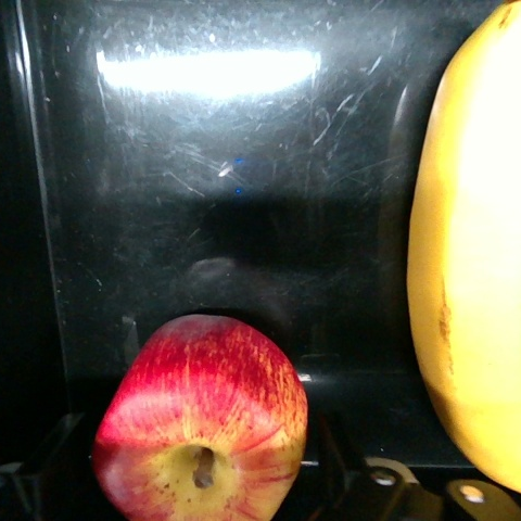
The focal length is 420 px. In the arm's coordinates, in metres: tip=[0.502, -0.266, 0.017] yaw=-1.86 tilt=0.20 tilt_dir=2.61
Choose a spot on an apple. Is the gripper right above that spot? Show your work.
Apple: at (200, 439)
Spot straight below the gripper: (204, 424)
Error right in the image ≈ 0.005 m
Error up in the image ≈ 0.029 m, ignoring height (the point only appears below the landing spot because of the viewpoint)
Image right, in the arm's axes = (cos(yaw), sin(yaw)) = (cos(-1.86), sin(-1.86)) = (-0.285, -0.958)
Image up, in the arm's axes = (-sin(yaw), cos(yaw)) = (0.958, -0.285)
Move = error right * image right + error up * image up = 0.005 * (-0.285, -0.958) + 0.029 * (0.958, -0.285) = (0.026, -0.013) m
Target = tip + move = (0.502, -0.266) + (0.026, -0.013) = (0.528, -0.279) m
Length of the move = sqrt(0.026^2 + (-0.013)^2) = 0.029 m
Lined up (within 0.02 m)? 0.029 >= 0.02, so no
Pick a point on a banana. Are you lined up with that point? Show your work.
Banana: at (502, 114)
Spot straight below the gripper: (204, 424)
Error right in the image ≈ 0.090 m
Error up in the image ≈ 0.112 m
Image right, in the arm's axes = (cos(yaw), sin(yaw)) = (cos(-1.86), sin(-1.86)) = (-0.285, -0.958)
Image up, in the arm's axes = (-sin(yaw), cos(yaw)) = (0.958, -0.285)
Move = error right * image right + error up * image up = 0.090 * (-0.285, -0.958) + 0.112 * (0.958, -0.285) = (0.082, -0.118) m
Target = tip + move = (0.502, -0.266) + (0.082, -0.118) = (0.584, -0.384) m
Length of the move = sqrt(0.082^2 + (-0.118)^2) = 0.144 m
Lined up (within 0.02 m)? 0.144 >= 0.02, so no
